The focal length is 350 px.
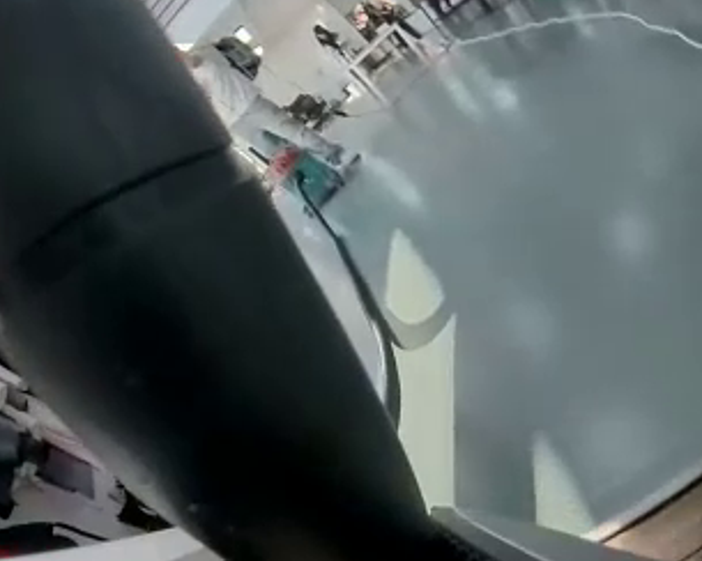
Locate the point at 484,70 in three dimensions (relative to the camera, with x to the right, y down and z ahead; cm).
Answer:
(76.0, -127.0, 188.5)

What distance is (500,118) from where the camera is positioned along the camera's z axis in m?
1.338

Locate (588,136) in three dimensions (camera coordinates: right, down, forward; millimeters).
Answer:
(668, -440, 873)

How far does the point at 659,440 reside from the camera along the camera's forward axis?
34.9cm

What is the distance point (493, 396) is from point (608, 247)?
1.290 feet

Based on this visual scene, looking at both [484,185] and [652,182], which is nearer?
[652,182]

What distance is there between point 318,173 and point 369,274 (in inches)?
51.23

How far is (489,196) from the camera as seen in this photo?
1.052m

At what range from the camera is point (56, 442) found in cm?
89.7

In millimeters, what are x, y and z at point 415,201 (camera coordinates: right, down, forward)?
(259, -328, 1416)

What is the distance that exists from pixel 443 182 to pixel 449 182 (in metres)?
0.049

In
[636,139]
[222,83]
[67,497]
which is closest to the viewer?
[636,139]

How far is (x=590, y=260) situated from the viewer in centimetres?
63.3

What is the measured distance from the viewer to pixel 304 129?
268.0cm

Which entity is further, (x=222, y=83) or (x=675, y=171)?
(x=222, y=83)

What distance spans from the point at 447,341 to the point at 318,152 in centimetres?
222.9

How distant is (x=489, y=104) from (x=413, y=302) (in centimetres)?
112.0

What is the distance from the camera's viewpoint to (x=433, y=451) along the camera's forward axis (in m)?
0.623

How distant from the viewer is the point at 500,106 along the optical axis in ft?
4.620

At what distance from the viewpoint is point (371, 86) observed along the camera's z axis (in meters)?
5.245

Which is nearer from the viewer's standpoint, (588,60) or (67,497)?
(67,497)

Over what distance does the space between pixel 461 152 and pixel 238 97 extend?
1884 millimetres

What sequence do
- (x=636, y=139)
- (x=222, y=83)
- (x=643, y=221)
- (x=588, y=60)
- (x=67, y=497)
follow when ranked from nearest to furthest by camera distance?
(x=643, y=221) → (x=636, y=139) → (x=67, y=497) → (x=588, y=60) → (x=222, y=83)
